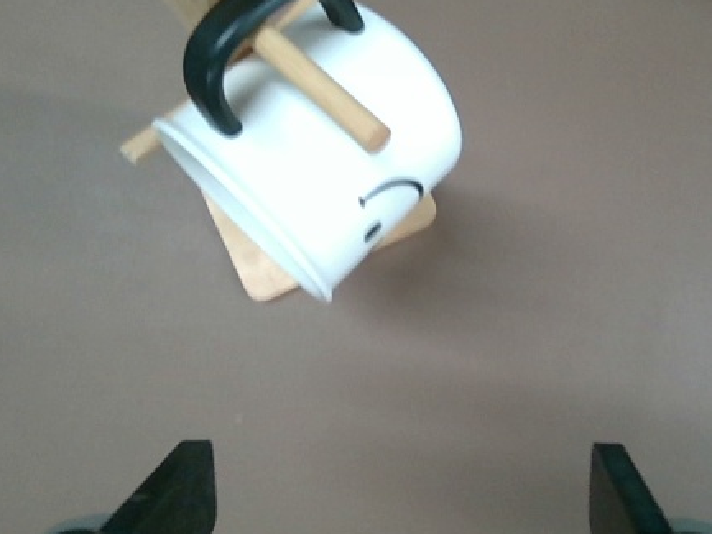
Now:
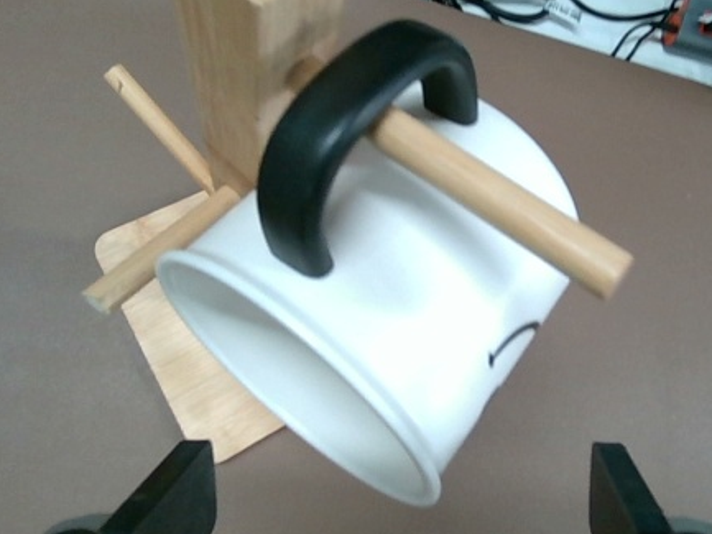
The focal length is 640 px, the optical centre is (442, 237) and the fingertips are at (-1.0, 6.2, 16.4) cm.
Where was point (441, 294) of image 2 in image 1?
[319, 152]
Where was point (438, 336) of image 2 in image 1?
[314, 180]
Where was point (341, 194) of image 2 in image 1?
[255, 80]
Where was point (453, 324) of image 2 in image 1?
[327, 173]
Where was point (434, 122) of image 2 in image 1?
[322, 31]
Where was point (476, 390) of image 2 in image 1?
[353, 226]
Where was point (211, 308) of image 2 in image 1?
[189, 162]
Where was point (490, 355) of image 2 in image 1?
[361, 199]
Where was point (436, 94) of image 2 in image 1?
[328, 11]
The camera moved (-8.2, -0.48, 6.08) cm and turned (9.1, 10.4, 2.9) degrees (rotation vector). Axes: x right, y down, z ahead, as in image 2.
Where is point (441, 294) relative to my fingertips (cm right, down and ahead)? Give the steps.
Match in image 1: (319, 152)
Lens distortion: small
With the camera's turn undone = (319, 152) rotated by (-9.1, -10.4, -2.9) degrees = (192, 262)
Shift in x = 192 - 441 = -249 px
Pixels from centre = 192 - 442 = -250 px
Depth = (focal length * move right - pixels from centre * move ahead) / shift = (640 * (-8.2) - (-250) * 6.08) / (-249) = (-5248 - (-1520)) / (-249) = -3728 / (-249) = 15.0 cm
Right of the camera = (x - centre x) * depth / focal length = (441 - 442) * 15.0 / 640 = 0.0 cm
Down from the camera = (y - centre y) * depth / focal length = (294 - 237) * 15.0 / 640 = 1.3 cm
Offset = (right, down, depth) - fingertips = (0.0, 1.3, 15.0) - (-1.0, 6.2, 16.4) = (1.0, -4.9, -1.4) cm
Between the fingers? no
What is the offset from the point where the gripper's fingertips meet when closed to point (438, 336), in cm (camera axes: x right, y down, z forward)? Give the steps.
Match in image 1: (314, 180)
Lens distortion: small
With the camera's turn undone = (314, 180) rotated by (-9.1, -10.4, -2.9) degrees = (187, 292)
Shift in x = 187 - 438 = -251 px
Pixels from centre = 187 - 442 = -255 px
Depth = (focal length * move right - pixels from centre * move ahead) / shift = (640 * (-8.2) - (-255) * 6.08) / (-251) = (-5248 - (-1550.4)) / (-251) = -3697.6 / (-251) = 14.7 cm
Right of the camera = (x - centre x) * depth / focal length = (438 - 442) * 14.7 / 640 = -0.1 cm
Down from the camera = (y - centre y) * depth / focal length = (336 - 237) * 14.7 / 640 = 2.3 cm
Offset = (right, down, depth) - fingertips = (-0.1, 2.3, 14.7) - (-1.0, 6.2, 16.4) = (0.9, -3.9, -1.7) cm
Between the fingers? no
